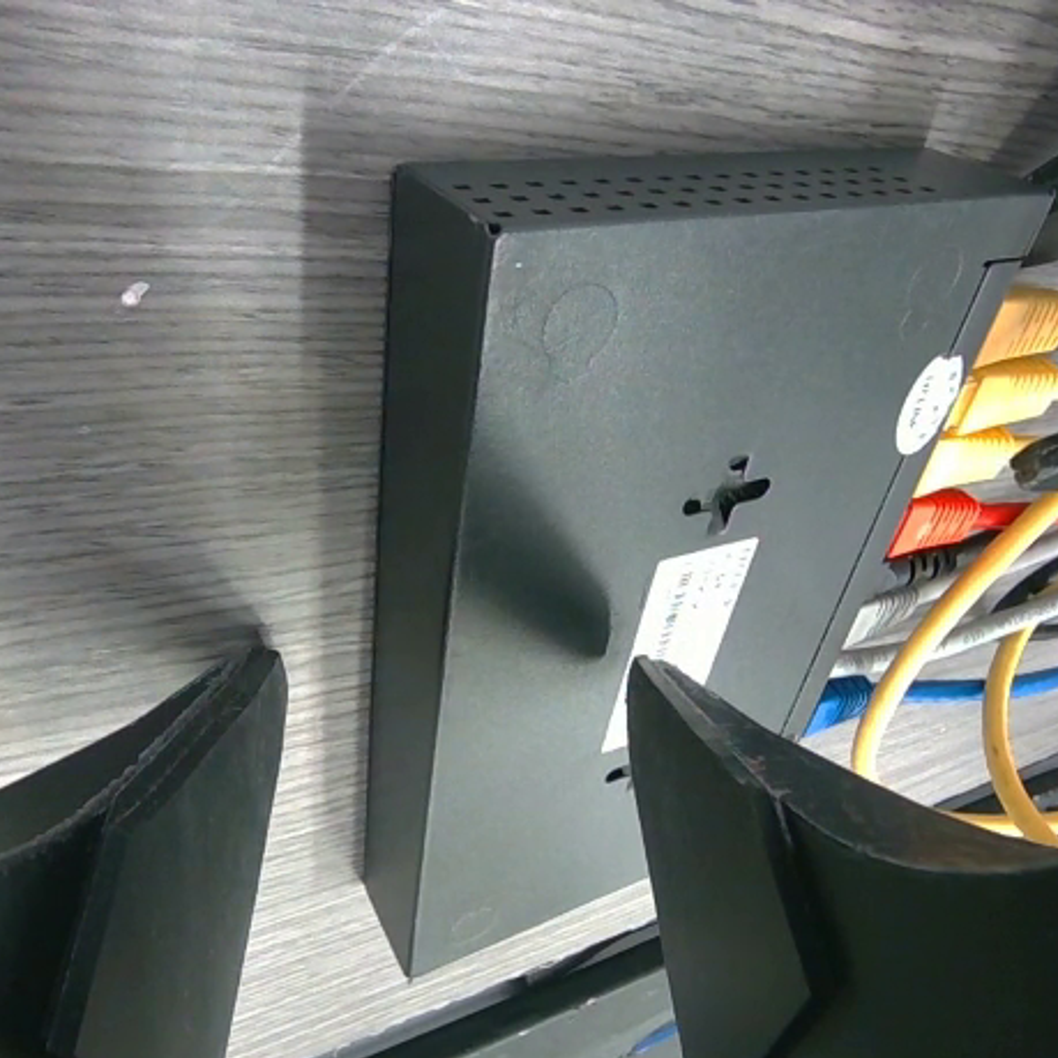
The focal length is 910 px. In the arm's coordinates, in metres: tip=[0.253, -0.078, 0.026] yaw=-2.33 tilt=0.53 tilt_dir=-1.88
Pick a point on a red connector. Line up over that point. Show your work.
Red connector: pixel (948, 517)
Where the gripper would land: (452, 669)
Gap right in the picture ≈ 0.115 m
Gap up in the picture ≈ -0.004 m
Picture right, in the arm's axes = (cos(yaw), sin(yaw)) = (cos(-2.33), sin(-2.33)) = (-0.688, -0.725)
Picture up, in the arm's axes = (-sin(yaw), cos(yaw)) = (0.725, -0.688)
Move = gap right × picture right + gap up × picture up = 0.115 × (-0.688, -0.725) + (-0.004) × (0.725, -0.688) = (-0.082, -0.081) m
Goal = tip + move = (0.253, -0.078) + (-0.082, -0.081) = (0.171, -0.159) m
Length of the move = √((-0.082)² + (-0.081)²) = 0.115 m
Lined up to begin with (within 0.02 m)? 0.115 ≥ 0.02, so no
